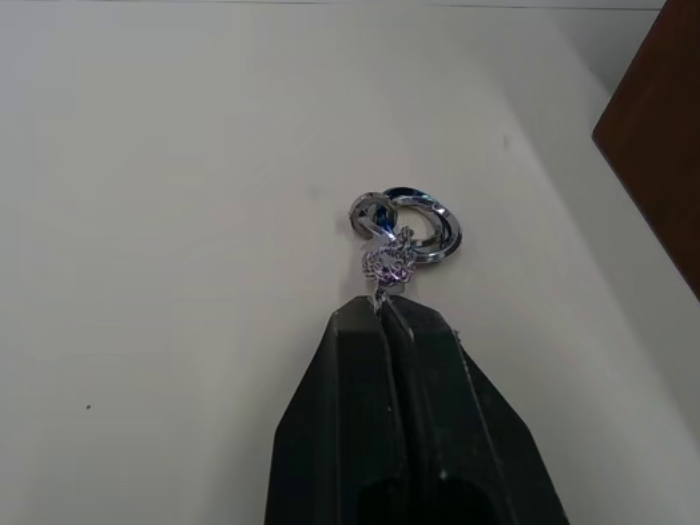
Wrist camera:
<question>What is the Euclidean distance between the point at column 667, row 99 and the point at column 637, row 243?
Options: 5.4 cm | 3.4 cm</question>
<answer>3.4 cm</answer>
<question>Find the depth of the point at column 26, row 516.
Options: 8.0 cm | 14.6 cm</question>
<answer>8.0 cm</answer>
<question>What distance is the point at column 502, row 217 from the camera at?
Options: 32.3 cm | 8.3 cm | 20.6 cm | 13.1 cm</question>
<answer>13.1 cm</answer>
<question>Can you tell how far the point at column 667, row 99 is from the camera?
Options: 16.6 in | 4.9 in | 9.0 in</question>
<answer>4.9 in</answer>
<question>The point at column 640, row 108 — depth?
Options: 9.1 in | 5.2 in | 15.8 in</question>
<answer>5.2 in</answer>
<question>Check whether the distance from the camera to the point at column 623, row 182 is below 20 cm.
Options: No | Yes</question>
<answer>Yes</answer>
